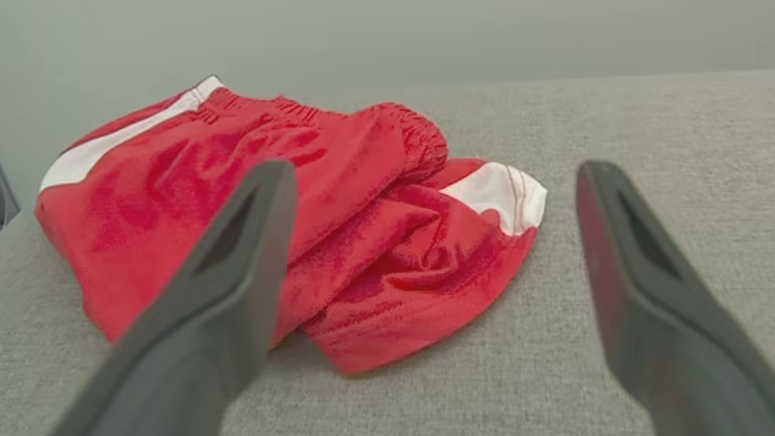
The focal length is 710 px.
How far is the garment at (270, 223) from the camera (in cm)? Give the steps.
Actual size ≈ 21.5 cm
Endpoints: (41, 191), (522, 260)
Apparent size = √((522 − 41)² + (260 − 191)²) = 486 px
Depth = focal length × actual size / apparent size = 710 × 21.5 / 486 = 31.4 cm
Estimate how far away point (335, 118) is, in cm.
35.6
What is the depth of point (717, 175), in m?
0.338
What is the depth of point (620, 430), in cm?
22.7
